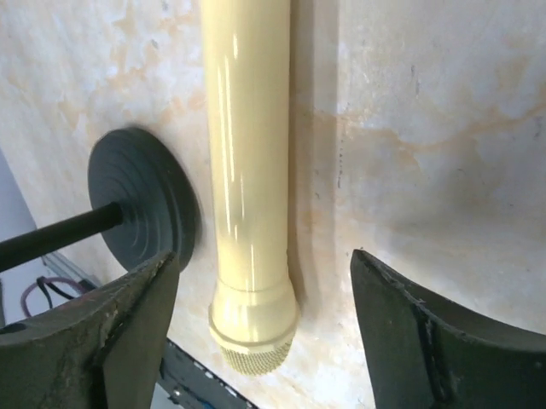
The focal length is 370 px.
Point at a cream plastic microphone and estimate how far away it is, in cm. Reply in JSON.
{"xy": [246, 25], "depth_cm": 13.1}
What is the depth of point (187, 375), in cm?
40.1
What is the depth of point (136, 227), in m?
0.26
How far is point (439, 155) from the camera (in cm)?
12.4
